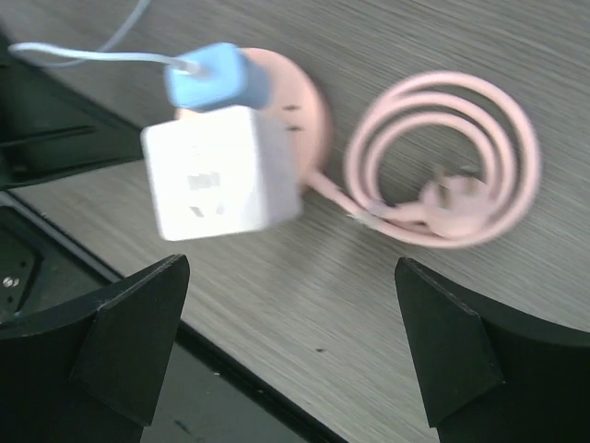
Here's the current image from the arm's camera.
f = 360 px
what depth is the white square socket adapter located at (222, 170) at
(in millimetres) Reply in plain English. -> Measured from the camera, the white square socket adapter located at (222, 170) is 169 mm away.
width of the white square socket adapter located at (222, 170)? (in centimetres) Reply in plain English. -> A gripper closing on the white square socket adapter located at (222, 170) needs an opening of about 5.7 cm.
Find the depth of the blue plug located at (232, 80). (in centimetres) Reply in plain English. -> The estimated depth of the blue plug located at (232, 80) from the camera is 18.3 cm.
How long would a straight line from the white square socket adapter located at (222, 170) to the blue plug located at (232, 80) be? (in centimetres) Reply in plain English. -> As the crow flies, the white square socket adapter located at (222, 170) to the blue plug located at (232, 80) is 4.9 cm.
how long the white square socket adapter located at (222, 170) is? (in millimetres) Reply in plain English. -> The actual length of the white square socket adapter located at (222, 170) is close to 81 mm.
